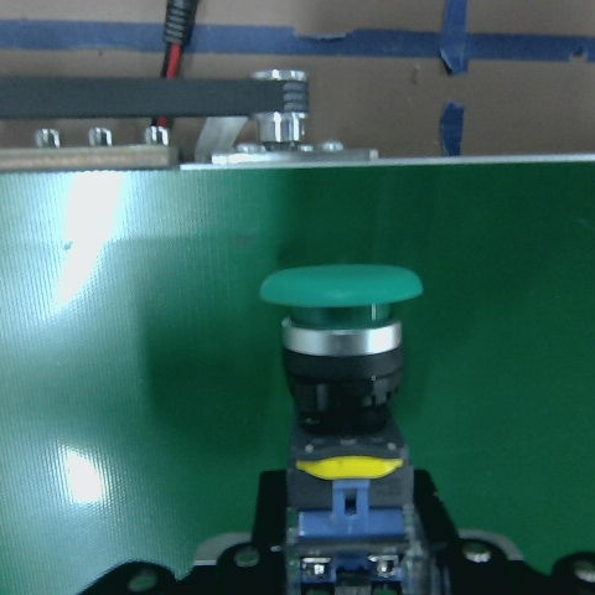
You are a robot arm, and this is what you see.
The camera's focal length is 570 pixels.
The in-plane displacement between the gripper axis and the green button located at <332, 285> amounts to 4 mm left and 63 mm up.
